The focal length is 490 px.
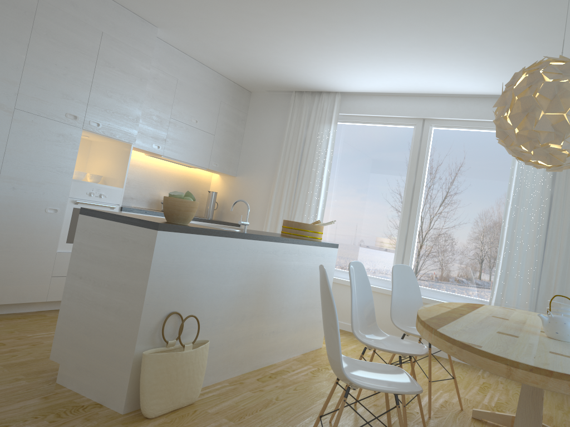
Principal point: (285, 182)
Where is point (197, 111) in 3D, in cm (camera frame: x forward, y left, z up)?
(569, 101, 82)

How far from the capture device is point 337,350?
1.97 metres

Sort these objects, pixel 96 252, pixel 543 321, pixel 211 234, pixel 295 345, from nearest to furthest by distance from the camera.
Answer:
pixel 543 321 < pixel 96 252 < pixel 211 234 < pixel 295 345

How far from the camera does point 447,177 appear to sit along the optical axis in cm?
529

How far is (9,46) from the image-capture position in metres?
3.53

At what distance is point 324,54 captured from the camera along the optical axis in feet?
15.4

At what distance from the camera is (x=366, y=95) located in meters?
5.79

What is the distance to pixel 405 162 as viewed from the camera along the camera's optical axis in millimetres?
5539

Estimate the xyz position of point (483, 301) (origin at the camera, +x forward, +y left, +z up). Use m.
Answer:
(4.92, -1.99, -1.19)

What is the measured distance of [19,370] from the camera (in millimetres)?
2740

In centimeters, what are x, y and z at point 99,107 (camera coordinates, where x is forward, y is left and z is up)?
(426, 160, 65)

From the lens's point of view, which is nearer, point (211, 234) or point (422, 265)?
point (211, 234)

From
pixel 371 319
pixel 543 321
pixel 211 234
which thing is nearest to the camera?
pixel 543 321

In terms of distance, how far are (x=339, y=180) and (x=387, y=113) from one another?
96cm

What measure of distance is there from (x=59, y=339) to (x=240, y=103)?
4210 mm

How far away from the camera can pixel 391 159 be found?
5.62 meters

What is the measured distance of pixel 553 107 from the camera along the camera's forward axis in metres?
2.47

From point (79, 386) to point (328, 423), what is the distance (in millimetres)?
1352

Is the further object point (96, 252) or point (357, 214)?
point (357, 214)

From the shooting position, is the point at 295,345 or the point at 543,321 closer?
the point at 543,321

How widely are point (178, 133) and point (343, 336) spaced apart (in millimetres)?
2814

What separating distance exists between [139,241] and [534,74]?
223 centimetres

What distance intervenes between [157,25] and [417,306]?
11.2 ft
